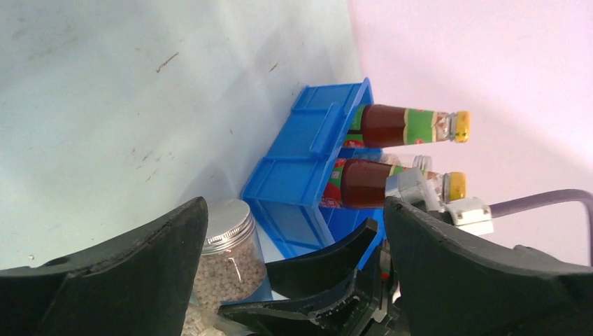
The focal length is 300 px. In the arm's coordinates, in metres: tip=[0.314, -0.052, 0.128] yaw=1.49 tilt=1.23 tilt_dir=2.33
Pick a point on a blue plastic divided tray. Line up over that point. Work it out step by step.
Blue plastic divided tray: pixel (303, 227)
Going straight down, the gripper lands at: (141, 187)
Gap right in the image ≈ 0.125 m
Gap up in the image ≈ -0.053 m
Image right, in the arm's axes = (cos(yaw), sin(yaw)) = (cos(1.49), sin(1.49)) = (0.081, 0.997)
Image up, in the arm's axes = (-sin(yaw), cos(yaw)) = (-0.997, 0.081)
Move = gap right · image right + gap up · image up = 0.125 · (0.081, 0.997) + (-0.053) · (-0.997, 0.081) = (0.063, 0.120) m
Goal = tip + move = (0.314, -0.052) + (0.063, 0.120) = (0.377, 0.068) m
Length of the move = √(0.063² + 0.120²) = 0.136 m
Lined up to begin with (within 0.02 m)? 0.136 ≥ 0.02, so no
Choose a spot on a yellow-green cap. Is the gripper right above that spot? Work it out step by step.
Yellow-green cap: pixel (463, 118)
Going straight down, the gripper lands at: (141, 187)
Gap right in the image ≈ 0.221 m
Gap up in the image ≈ 0.052 m
Image right, in the arm's axes = (cos(yaw), sin(yaw)) = (cos(1.49), sin(1.49)) = (0.081, 0.997)
Image up, in the arm's axes = (-sin(yaw), cos(yaw)) = (-0.997, 0.081)
Move = gap right · image right + gap up · image up = 0.221 · (0.081, 0.997) + 0.052 · (-0.997, 0.081) = (-0.034, 0.225) m
Goal = tip + move = (0.314, -0.052) + (-0.034, 0.225) = (0.280, 0.173) m
Length of the move = √((-0.034)² + 0.225²) = 0.228 m
Lined up (within 0.02 m)? 0.228 ≥ 0.02, so no
